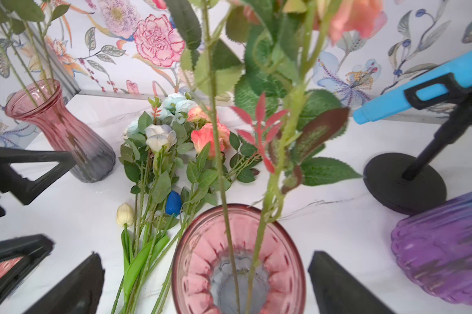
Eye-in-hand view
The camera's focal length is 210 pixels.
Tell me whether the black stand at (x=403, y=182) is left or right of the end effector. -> right
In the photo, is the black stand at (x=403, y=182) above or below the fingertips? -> above
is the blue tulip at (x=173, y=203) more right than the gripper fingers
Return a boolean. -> false
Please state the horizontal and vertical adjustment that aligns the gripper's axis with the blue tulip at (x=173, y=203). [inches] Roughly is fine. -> left: 3 in, down: 7 in
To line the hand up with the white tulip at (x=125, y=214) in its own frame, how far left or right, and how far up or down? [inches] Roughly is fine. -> left: 6 in, down: 8 in
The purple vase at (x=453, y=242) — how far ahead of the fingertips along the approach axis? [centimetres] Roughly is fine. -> 11 cm
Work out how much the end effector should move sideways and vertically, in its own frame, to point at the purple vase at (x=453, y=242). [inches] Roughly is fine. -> right: 11 in, down: 4 in
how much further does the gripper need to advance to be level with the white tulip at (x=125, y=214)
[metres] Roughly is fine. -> 0.25 m
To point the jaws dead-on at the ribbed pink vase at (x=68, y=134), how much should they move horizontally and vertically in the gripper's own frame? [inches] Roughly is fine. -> left: 11 in, down: 3 in
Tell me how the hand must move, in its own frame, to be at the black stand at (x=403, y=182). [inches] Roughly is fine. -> right: 13 in, down: 5 in, forward: 9 in
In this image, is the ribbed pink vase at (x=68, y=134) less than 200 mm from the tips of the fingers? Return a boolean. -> false
